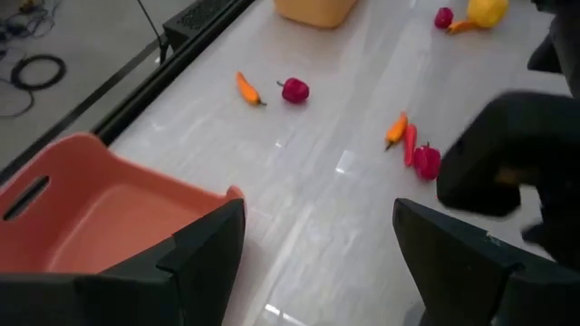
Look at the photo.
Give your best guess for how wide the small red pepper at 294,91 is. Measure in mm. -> around 34 millimeters
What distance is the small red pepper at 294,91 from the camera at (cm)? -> around 38.3 centimeters
